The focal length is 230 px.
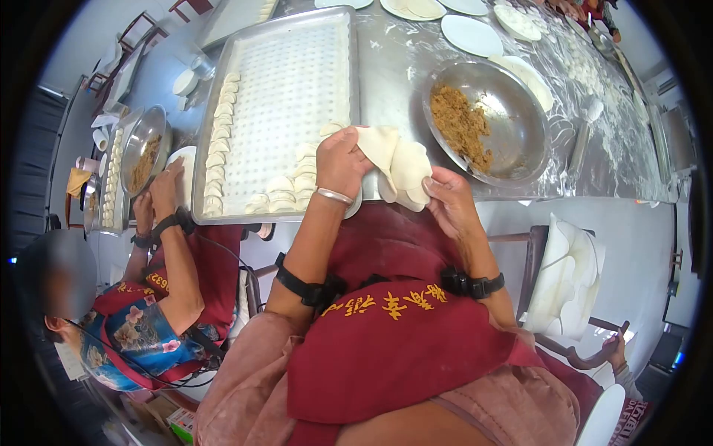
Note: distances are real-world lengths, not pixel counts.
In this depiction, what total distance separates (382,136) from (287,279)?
249 mm

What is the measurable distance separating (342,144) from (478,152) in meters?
0.278

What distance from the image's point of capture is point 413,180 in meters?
0.333

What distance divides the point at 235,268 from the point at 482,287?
61.0cm

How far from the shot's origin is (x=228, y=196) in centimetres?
45.5

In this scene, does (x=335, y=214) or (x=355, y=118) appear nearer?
(x=335, y=214)

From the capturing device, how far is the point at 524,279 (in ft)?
1.961

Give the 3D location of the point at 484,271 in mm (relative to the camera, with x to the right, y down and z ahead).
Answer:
(196, 78, 313)

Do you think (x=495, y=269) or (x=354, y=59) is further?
(x=354, y=59)

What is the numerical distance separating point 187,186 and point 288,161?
292 millimetres

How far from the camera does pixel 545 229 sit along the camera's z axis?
0.539 metres

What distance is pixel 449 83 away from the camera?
1.290ft

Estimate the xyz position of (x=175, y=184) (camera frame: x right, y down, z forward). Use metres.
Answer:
(-0.430, -0.087, 0.408)

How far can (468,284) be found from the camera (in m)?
0.332

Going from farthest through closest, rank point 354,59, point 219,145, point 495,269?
point 219,145, point 354,59, point 495,269

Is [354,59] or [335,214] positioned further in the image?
[354,59]

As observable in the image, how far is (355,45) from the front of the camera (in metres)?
0.409

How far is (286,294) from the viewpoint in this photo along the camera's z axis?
29.7 cm

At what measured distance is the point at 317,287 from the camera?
12.45 inches

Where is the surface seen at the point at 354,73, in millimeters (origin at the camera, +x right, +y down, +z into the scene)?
(-7, -303, 401)

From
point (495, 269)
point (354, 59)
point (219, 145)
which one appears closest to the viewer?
point (495, 269)

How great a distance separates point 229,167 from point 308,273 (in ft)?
1.116

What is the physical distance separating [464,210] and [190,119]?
726 millimetres
